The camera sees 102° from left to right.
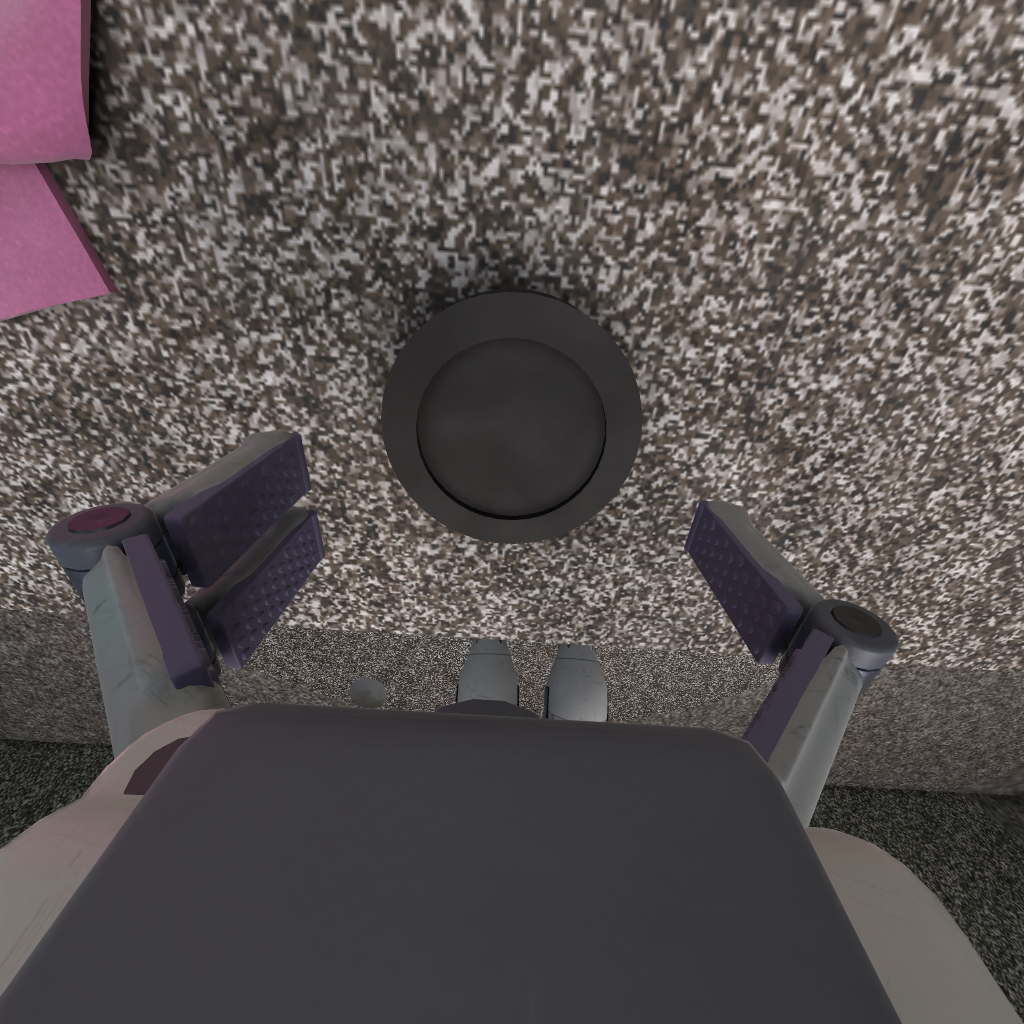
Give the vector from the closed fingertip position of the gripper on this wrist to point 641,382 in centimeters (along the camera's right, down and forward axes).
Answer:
(6.2, -5.9, 5.8)

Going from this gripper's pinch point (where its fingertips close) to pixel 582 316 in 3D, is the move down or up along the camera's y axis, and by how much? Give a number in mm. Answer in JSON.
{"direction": "up", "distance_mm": 71}

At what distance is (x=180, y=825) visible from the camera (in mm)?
17

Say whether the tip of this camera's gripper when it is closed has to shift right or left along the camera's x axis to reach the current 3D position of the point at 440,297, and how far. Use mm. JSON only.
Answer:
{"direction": "left", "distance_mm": 28}

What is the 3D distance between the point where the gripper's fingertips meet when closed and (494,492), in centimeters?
6.0

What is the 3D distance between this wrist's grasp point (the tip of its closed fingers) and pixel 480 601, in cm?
14.1

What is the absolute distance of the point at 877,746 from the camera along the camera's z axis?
1695 millimetres

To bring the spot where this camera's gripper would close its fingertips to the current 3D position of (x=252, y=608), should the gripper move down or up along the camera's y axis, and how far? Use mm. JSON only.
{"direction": "down", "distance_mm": 25}

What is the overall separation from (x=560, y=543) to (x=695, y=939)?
0.732ft

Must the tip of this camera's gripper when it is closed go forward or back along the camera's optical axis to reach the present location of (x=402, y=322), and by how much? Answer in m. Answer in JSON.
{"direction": "forward", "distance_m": 0.047}

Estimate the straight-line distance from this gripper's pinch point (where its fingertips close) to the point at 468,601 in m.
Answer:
0.143

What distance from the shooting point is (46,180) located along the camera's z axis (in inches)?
6.02

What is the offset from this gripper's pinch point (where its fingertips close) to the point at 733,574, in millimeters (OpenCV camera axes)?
(60, 17, -25)

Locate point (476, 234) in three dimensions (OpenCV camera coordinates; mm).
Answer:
(-14, -109, 163)

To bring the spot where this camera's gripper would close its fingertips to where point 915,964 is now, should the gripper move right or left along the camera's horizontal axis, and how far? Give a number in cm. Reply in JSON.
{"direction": "right", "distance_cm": 3.2}

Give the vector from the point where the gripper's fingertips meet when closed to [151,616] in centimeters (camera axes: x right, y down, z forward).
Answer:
(-4.8, 1.5, -7.4)

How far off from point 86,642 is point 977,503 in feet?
7.207

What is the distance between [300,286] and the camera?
17.3 cm

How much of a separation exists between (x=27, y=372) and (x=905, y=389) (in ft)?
1.337

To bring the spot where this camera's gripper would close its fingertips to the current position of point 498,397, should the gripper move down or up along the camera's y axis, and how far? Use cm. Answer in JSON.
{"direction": "up", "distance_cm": 4.7}
